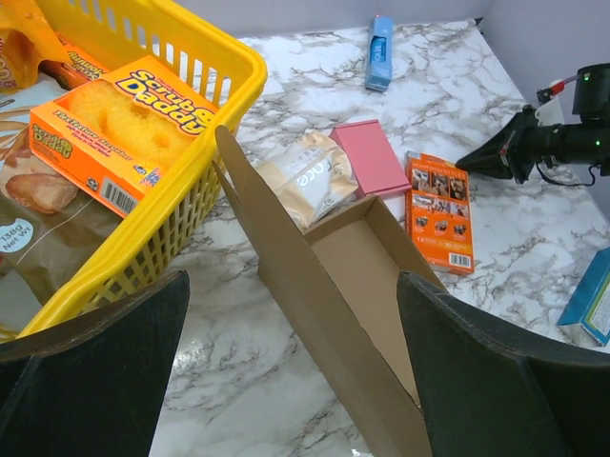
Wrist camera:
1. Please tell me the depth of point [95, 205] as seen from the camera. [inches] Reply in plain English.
The scene depth at point [95, 205] is 12.0 inches.
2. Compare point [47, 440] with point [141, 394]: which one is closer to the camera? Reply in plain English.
Of the two, point [47, 440] and point [141, 394], the one nearest the camera is point [47, 440].
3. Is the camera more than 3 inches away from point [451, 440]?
Yes.
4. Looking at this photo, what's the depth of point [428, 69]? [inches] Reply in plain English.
The camera is separated from point [428, 69] by 28.4 inches.
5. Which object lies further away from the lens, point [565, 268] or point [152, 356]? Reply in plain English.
Out of point [565, 268] and point [152, 356], the one further from the camera is point [565, 268].
